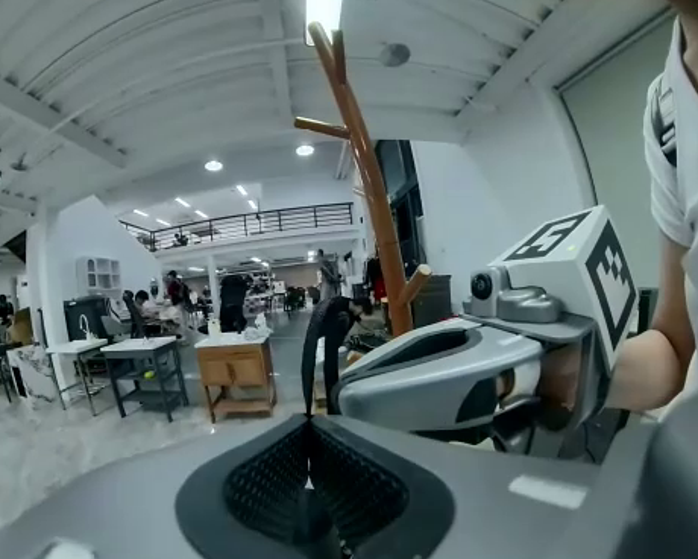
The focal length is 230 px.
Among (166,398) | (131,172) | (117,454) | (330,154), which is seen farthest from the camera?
(330,154)

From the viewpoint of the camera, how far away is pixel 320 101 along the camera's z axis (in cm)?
188.8

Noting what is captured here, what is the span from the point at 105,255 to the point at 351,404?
5.39 metres

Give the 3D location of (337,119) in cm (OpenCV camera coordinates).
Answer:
(-5.9, -157.4, 205.5)

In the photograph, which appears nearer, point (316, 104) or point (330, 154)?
point (316, 104)

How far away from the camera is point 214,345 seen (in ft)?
5.18

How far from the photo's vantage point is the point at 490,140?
2.06 m

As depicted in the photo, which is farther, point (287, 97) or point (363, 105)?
point (363, 105)

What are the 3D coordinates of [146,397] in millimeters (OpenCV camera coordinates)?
(-2006, 1169, 1561)

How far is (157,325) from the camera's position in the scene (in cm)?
233.3

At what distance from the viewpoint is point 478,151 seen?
2.27 metres

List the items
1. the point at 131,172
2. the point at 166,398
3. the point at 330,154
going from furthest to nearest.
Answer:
1. the point at 330,154
2. the point at 131,172
3. the point at 166,398

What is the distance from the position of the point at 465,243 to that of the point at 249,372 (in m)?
2.79

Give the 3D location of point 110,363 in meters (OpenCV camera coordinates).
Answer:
(-2.300, 0.783, 1.399)

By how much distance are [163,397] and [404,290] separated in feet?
7.71

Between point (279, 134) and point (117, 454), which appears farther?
point (279, 134)

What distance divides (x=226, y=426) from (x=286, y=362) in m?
1.04

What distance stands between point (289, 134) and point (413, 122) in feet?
4.24

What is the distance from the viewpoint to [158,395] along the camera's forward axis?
162.9 cm

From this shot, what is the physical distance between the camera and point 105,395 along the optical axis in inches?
64.13

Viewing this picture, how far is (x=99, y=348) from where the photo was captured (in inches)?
60.86

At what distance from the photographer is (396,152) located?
4687 mm

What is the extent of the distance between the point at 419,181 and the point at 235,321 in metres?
3.36
